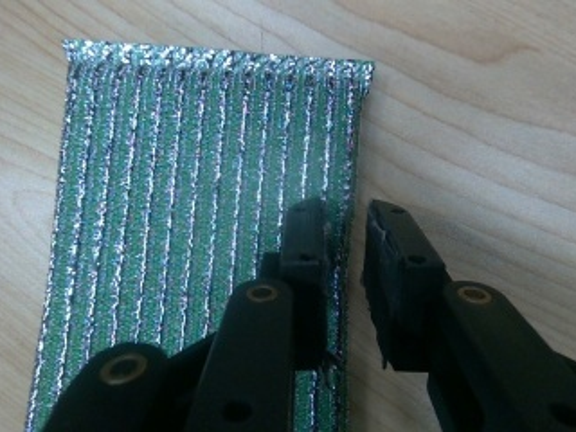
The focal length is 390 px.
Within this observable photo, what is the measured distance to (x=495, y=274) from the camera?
0.117m

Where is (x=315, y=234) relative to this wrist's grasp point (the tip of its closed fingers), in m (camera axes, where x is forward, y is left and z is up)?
(-0.026, 0.008, 0.002)

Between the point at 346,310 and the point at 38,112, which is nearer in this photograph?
the point at 346,310

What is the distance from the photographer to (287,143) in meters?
0.126

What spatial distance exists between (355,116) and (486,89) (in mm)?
44

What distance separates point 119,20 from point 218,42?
0.121ft

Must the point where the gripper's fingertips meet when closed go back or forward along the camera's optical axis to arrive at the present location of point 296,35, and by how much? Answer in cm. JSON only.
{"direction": "forward", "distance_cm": 2.0}

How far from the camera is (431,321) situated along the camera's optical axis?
74mm

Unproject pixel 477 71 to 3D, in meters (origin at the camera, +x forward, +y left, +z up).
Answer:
(0.124, -0.062, 0.047)

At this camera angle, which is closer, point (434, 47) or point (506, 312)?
point (506, 312)

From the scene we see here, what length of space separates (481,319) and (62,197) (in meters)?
0.122

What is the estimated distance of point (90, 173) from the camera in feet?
0.391

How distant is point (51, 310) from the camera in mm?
109

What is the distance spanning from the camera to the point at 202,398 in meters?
0.050

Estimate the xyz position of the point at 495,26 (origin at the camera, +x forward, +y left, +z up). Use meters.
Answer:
(0.125, -0.069, 0.063)

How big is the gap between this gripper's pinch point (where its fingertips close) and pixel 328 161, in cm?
2.6

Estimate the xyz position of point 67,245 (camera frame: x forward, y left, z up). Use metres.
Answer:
(0.111, 0.061, -0.008)

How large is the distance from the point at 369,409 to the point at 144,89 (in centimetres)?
12.5

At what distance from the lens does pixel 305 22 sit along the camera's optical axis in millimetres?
132

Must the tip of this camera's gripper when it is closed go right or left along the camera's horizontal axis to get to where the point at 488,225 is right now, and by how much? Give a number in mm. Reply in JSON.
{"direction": "right", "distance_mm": 49}

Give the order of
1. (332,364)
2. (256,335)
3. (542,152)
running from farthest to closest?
(542,152) → (332,364) → (256,335)

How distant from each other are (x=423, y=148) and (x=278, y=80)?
52 mm

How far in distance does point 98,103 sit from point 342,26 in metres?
0.086

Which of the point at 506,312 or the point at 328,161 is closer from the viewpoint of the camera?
the point at 506,312

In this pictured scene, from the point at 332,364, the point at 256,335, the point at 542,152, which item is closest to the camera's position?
the point at 256,335

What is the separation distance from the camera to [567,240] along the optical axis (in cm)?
11.6

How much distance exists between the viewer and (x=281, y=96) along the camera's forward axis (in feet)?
0.419
